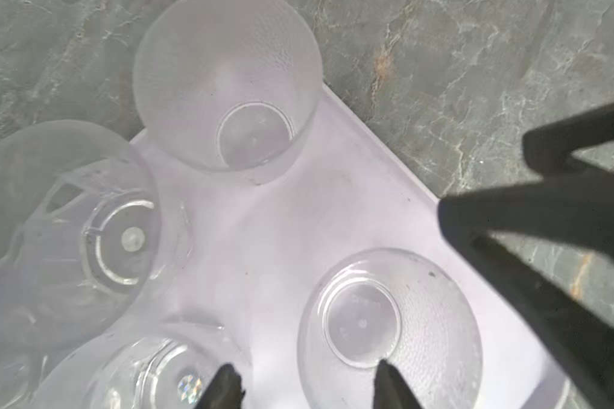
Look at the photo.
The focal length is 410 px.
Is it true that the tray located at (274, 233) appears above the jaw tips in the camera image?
Yes.
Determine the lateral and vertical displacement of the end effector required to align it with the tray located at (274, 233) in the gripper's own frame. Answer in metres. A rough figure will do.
Left: 0.02 m and down: 0.07 m.
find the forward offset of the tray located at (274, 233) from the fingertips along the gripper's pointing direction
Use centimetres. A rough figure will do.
14 cm.
